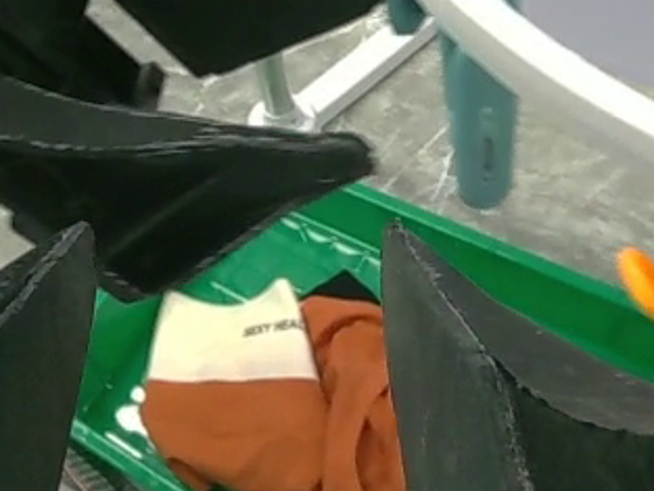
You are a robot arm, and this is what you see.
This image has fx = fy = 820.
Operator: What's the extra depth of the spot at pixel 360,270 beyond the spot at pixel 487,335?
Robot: 519 millimeters
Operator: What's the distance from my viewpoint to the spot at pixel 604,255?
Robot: 604 millimeters
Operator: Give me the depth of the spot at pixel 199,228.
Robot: 228 millimeters
